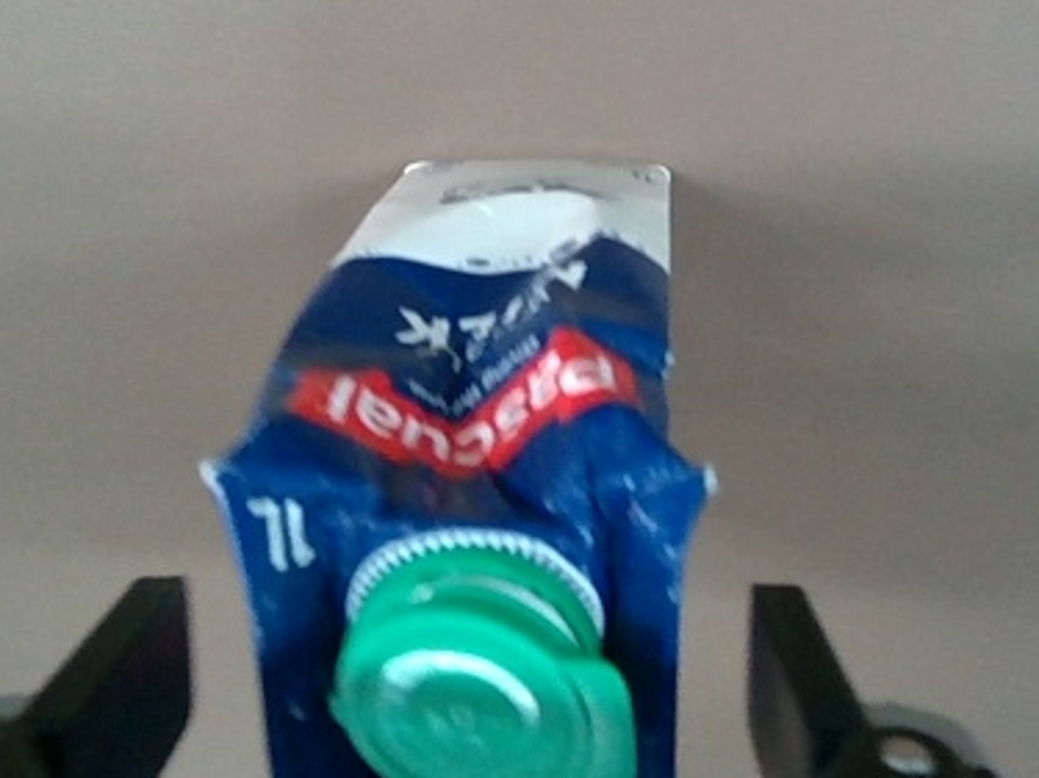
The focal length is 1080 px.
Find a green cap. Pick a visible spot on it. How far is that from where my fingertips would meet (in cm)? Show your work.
Where the fingertips would meet: pixel (479, 621), depth ≈ 16.4 cm
Green cap: pixel (477, 696), depth ≈ 11.2 cm
Ahead = object depth - fingertip depth = 11.2 - 16.4 = -5.2 cm
Right of the fingertips ≈ 0.3 cm
Down from the fingertips ≈ -1.1 cm
Total distance = sqrt(ahead^2 + right^2 + down^2) = sqrt((-5.2)^2 + 0.3^2 + (-1.1)^2) = 5.3 cm
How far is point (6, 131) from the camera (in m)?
0.312
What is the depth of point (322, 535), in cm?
12.0
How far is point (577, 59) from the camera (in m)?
0.296
